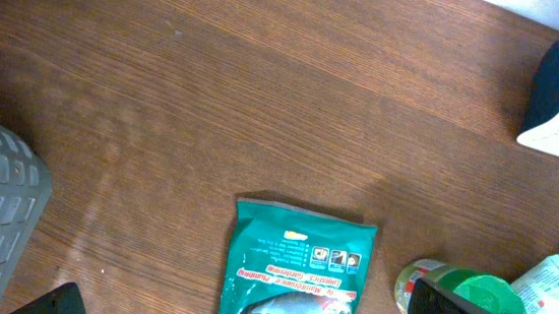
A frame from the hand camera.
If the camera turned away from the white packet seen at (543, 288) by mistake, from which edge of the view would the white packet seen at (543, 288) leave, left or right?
right
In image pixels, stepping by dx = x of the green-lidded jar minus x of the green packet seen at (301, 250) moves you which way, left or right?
right
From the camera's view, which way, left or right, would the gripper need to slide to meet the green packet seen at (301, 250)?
right
